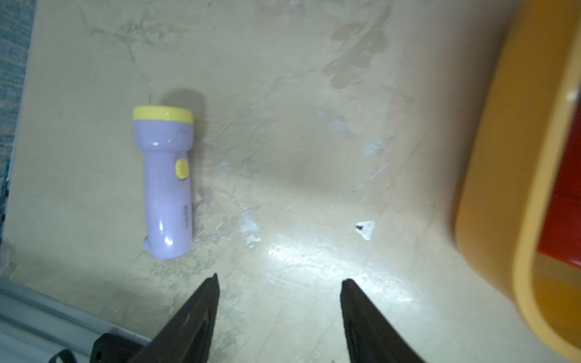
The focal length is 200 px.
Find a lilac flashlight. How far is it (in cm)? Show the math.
Pixel: (162, 124)
Endpoints: (162, 106), (171, 258)
Apparent size = sqrt((171 - 162)^2 + (258 - 106)^2) = 152 px
Actual size ≈ 11.6 cm
Depth = focal length * actual size / apparent size = 200 * 11.6 / 152 = 15.3 cm
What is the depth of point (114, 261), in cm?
21.4
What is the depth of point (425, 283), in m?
0.18
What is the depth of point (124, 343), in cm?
21.3
